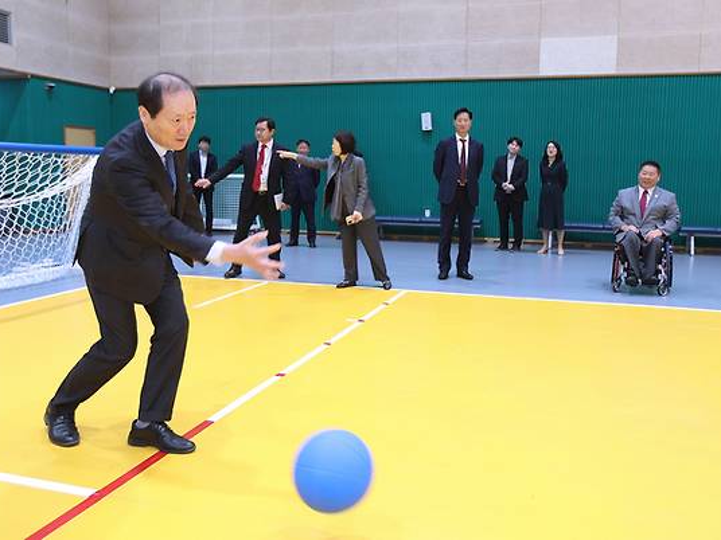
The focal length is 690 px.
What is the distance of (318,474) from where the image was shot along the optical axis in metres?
2.29

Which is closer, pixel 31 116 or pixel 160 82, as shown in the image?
pixel 160 82

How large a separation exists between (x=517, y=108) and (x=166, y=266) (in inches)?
441

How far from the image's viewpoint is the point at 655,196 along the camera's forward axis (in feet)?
24.3

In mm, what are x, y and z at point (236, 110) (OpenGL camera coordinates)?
(-2714, 3485, -15119)

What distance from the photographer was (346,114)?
47.0ft

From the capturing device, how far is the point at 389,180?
46.4 ft

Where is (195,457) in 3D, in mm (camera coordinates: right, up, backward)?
(-736, -841, -3104)

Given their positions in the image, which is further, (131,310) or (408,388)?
(408,388)

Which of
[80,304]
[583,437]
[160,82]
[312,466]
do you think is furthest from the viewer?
[80,304]

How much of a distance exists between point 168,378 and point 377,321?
2.88 metres

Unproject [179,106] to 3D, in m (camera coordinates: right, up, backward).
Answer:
(-0.73, 0.66, -2.80)

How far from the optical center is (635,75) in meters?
12.4

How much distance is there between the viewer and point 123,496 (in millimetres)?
2712

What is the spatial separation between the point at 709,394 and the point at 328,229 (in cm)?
1133

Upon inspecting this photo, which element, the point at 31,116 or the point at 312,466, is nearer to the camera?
the point at 312,466

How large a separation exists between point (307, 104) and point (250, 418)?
466 inches

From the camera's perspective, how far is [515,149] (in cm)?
1184

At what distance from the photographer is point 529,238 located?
13.4 meters

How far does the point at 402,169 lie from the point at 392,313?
826 centimetres

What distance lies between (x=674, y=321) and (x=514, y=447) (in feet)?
11.0

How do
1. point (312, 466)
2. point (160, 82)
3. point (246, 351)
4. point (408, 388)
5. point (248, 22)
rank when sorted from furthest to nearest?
point (248, 22), point (246, 351), point (408, 388), point (160, 82), point (312, 466)

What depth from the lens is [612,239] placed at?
41.9 ft
